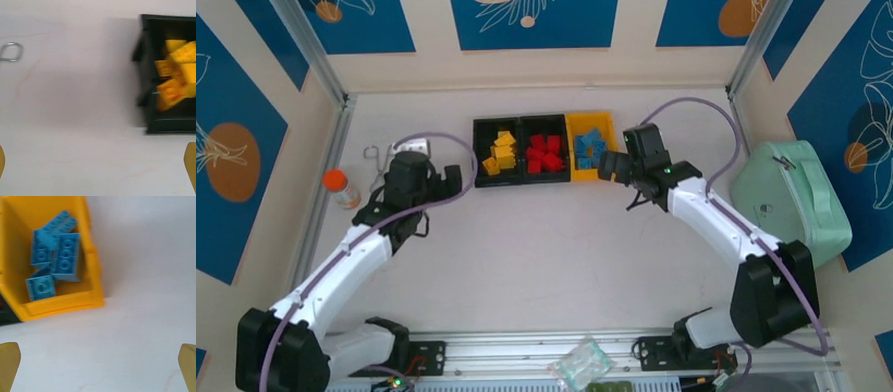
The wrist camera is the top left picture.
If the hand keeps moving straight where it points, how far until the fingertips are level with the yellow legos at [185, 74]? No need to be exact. 17 cm more.
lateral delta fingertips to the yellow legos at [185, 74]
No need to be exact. 13 cm to the right, roughly.
